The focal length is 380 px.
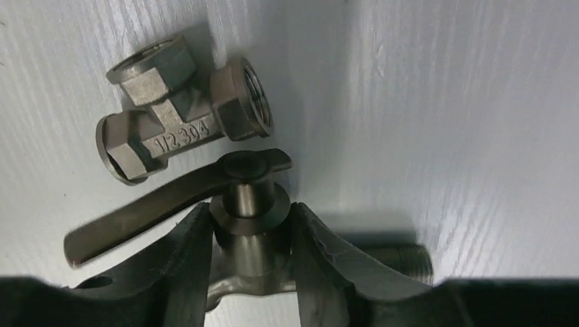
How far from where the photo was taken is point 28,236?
0.165 meters

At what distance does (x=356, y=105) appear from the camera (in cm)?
13.6

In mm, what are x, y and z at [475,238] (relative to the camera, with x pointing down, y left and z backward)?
(33, -80, -171)

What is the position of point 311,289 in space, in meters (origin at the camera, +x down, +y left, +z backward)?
(0.032, -0.005, -0.098)

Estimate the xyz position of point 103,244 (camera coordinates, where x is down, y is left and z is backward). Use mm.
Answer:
(23, 53, -104)

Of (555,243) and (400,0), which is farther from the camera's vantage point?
(555,243)

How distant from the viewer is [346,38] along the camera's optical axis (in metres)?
0.123

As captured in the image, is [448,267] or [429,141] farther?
[448,267]

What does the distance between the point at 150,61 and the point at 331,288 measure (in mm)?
75

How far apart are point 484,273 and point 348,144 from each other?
0.098m

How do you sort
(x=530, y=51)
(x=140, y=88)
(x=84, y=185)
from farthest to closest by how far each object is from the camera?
(x=84, y=185), (x=530, y=51), (x=140, y=88)

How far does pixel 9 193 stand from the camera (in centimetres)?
15.2

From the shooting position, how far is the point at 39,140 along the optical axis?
0.456 feet

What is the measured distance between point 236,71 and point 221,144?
0.039m

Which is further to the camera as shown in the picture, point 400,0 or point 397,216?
point 397,216

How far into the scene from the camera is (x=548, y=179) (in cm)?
15.5

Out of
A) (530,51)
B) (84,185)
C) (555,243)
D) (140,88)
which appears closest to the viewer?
(140,88)

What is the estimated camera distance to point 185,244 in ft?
0.314

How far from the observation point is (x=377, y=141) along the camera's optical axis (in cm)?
14.4

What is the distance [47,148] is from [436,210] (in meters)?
0.159

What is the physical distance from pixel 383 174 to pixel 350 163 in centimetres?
1.4

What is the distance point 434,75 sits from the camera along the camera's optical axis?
131 millimetres
